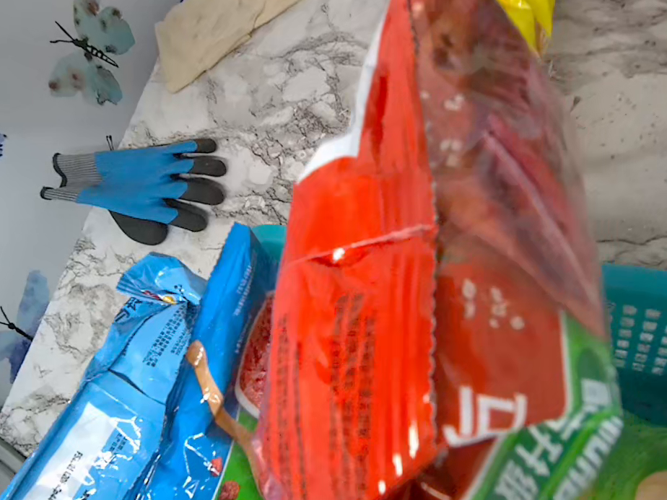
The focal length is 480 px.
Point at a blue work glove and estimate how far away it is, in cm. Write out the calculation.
Pixel: (142, 185)
Edges: (130, 150), (140, 242)
Apparent size = √((140 − 130)² + (242 − 150)²) = 93 px
True size ≈ 10.7 cm
Distance = focal length × true size ÷ apparent size = 480 × 10.7 ÷ 93 = 55.2 cm
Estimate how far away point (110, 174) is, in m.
0.567
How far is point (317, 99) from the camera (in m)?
0.505
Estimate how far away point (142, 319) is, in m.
0.261
